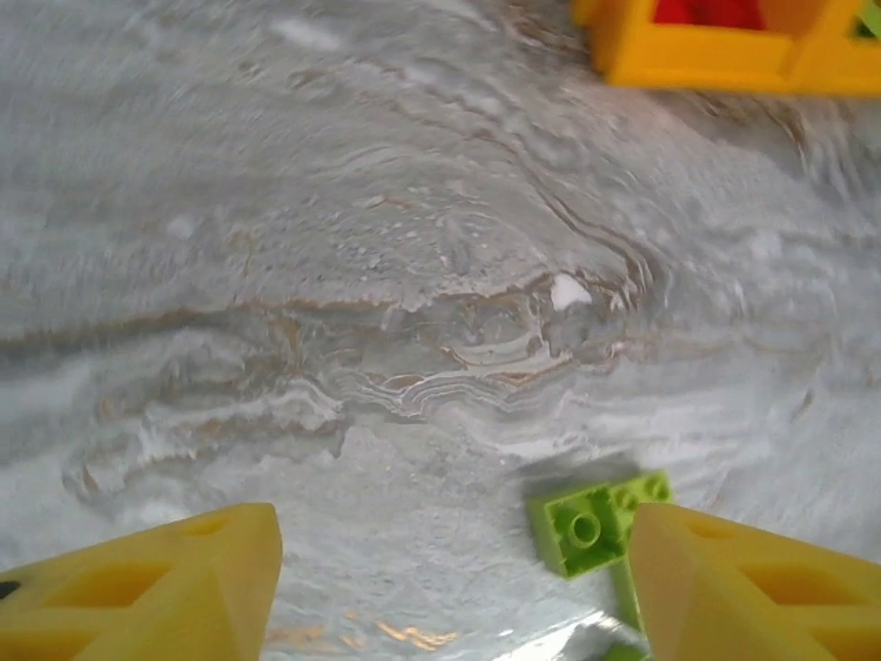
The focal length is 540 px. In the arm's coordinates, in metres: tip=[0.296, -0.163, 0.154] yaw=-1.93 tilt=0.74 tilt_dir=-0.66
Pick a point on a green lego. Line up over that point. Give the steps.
Green lego: pixel (580, 540)
Going straight down, the gripper lands at: (366, 496)
Gap right in the image ~ 0.087 m
Gap up in the image ~ -0.018 m
Image right, in the arm's axes = (cos(yaw), sin(yaw)) = (cos(-1.93), sin(-1.93)) = (-0.352, -0.936)
Image up, in the arm's axes = (-sin(yaw), cos(yaw)) = (0.936, -0.352)
Move = gap right * image right + gap up * image up = 0.087 * (-0.352, -0.936) + (-0.018) * (0.936, -0.352) = (-0.047, -0.075) m
New position = tip + move = (0.296, -0.163) + (-0.047, -0.075) = (0.249, -0.238) m
Distance to move = sqrt((-0.047)**2 + (-0.075)**2) = 0.089 m
Already lined up (within 0.02 m)? 0.089 >= 0.02, so no
